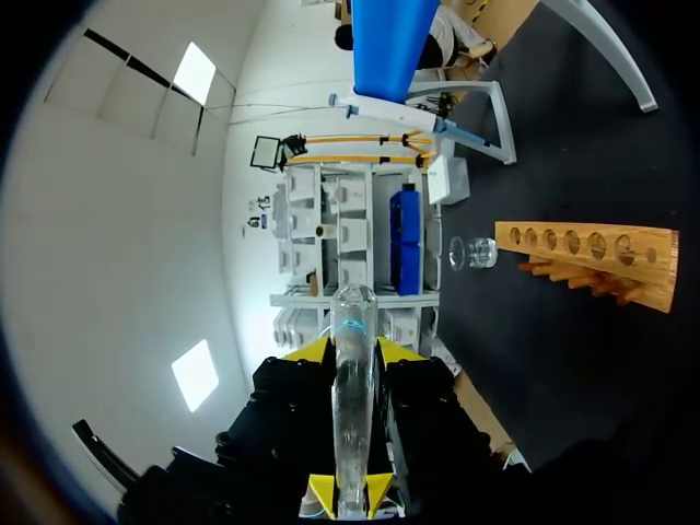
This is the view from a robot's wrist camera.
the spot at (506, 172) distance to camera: 0.33 meters
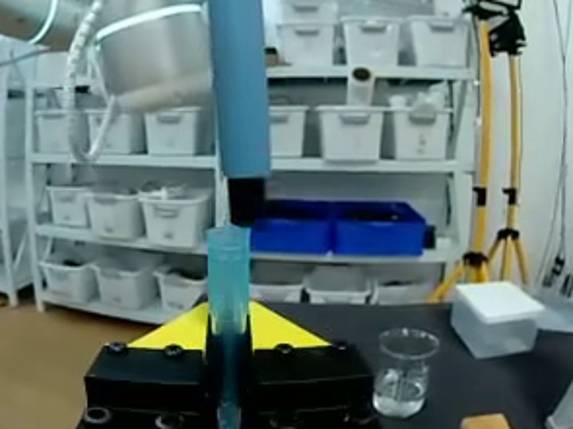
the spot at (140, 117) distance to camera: 1.98 meters
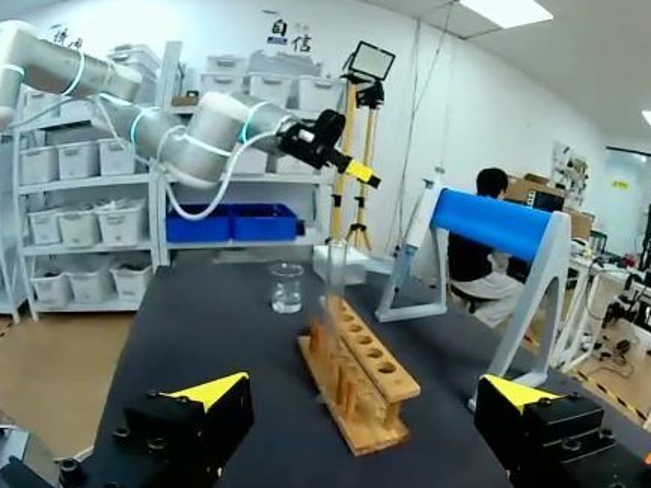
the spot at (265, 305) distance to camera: 0.64 meters
